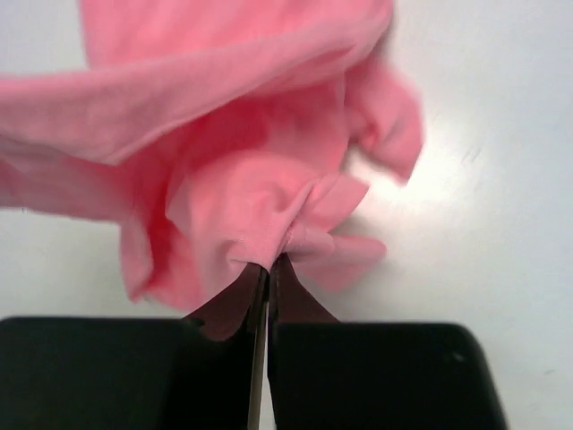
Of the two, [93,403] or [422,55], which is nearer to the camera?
[93,403]

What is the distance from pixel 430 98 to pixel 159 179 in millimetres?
208

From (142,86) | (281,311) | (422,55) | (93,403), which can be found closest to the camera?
(93,403)

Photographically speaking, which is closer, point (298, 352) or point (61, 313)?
point (298, 352)

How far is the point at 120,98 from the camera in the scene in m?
0.126

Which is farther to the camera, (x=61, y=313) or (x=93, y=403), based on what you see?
(x=61, y=313)

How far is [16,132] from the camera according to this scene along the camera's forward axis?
120 millimetres

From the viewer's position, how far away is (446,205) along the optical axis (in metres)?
0.256

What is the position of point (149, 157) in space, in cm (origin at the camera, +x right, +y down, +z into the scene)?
(-9.0, -4.2, 23.1)

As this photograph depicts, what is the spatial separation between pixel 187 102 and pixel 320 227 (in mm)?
77

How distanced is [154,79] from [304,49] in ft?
0.238

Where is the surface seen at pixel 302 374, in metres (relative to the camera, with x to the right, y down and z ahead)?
(0.001, 0.014, 0.031)

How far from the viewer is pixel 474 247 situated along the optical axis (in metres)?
0.250

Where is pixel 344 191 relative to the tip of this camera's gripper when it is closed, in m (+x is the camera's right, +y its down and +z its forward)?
(0.034, -0.031, 0.020)

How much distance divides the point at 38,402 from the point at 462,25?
316 mm

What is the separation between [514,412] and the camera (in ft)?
0.791

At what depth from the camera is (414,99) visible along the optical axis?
0.853 feet

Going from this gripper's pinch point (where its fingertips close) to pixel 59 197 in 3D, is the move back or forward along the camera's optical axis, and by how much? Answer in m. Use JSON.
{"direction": "forward", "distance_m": 0.025}

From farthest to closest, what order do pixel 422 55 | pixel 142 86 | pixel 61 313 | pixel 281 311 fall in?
pixel 61 313 → pixel 422 55 → pixel 142 86 → pixel 281 311

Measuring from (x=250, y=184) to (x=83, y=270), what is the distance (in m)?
0.260

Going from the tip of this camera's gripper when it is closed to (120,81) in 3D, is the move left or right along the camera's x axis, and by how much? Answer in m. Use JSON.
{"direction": "left", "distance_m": 0.053}

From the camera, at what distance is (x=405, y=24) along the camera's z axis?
267 mm

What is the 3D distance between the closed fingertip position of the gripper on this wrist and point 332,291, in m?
0.136

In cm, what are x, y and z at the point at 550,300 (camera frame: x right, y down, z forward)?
(18.0, 5.5, 23.7)

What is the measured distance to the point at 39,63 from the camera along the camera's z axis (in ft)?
1.178

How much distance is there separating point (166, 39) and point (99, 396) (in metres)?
0.305

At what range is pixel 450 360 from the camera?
31mm
